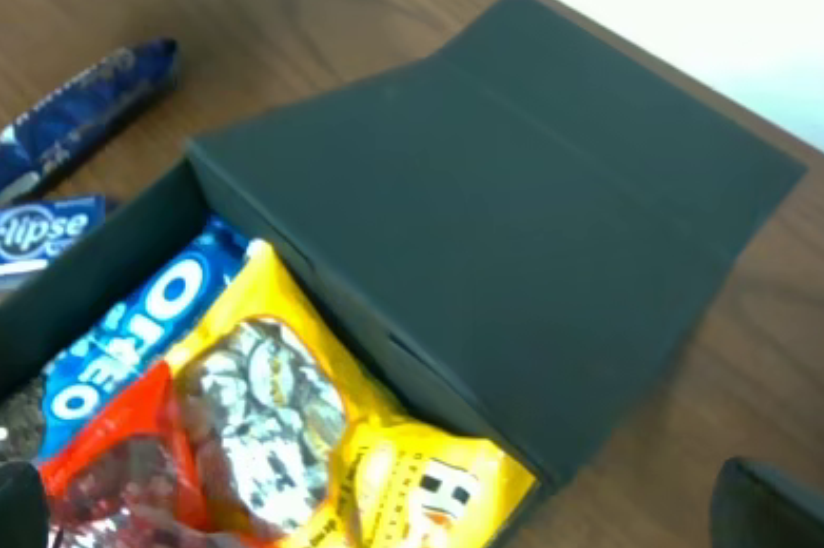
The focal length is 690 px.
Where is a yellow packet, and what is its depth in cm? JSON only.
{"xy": [382, 498], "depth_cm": 24.5}
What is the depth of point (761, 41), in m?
0.384
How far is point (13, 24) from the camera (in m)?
0.433
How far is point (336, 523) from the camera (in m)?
0.238
